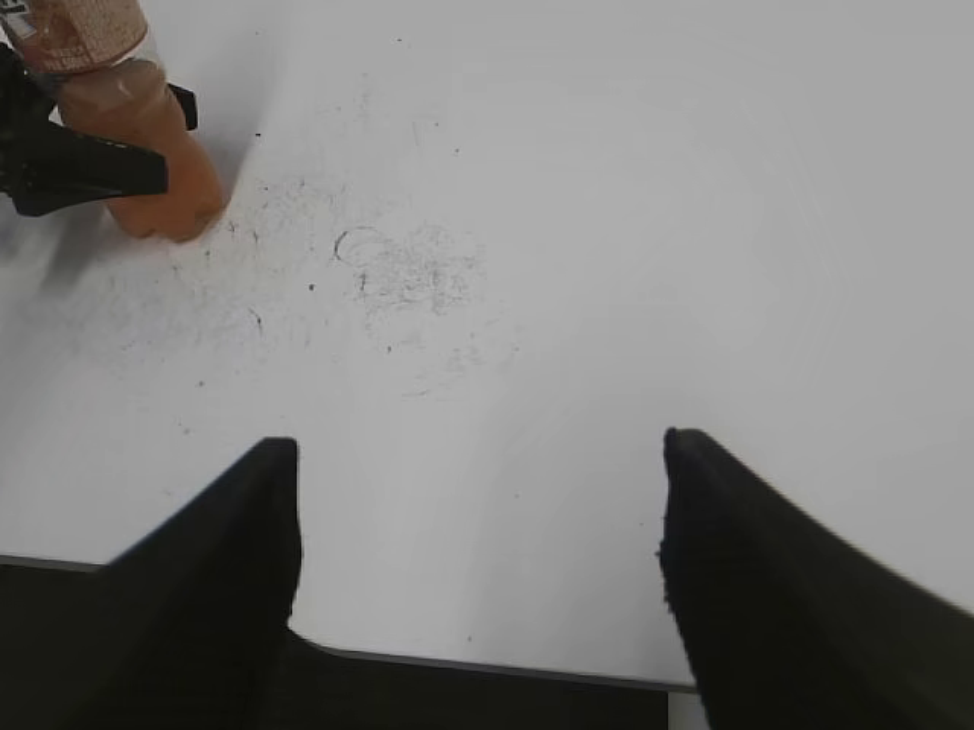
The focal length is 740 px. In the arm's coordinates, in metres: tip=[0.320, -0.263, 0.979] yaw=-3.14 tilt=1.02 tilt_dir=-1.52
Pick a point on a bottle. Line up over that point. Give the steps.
Bottle: at (89, 46)
Going straight down, the gripper lands at: (514, 699)
Gap right in the picture ~ -0.178 m
Gap up in the picture ~ 0.250 m
Picture right, in the arm's axes = (cos(yaw), sin(yaw)) = (cos(-3.14), sin(-3.14)) = (-1.000, -0.002)
Picture up, in the arm's axes = (-sin(yaw), cos(yaw)) = (0.002, -1.000)
Move = gap right * picture right + gap up * picture up = -0.178 * (-1.000, -0.002) + 0.250 * (0.002, -1.000) = (0.178, -0.250) m
Goal = tip + move = (0.320, -0.263) + (0.178, -0.250) = (0.498, -0.513) m
Distance to move = sqrt(0.178**2 + (-0.250)**2) = 0.307 m
Lined up before moving (within 0.02 m)? 0.307 >= 0.02, so no
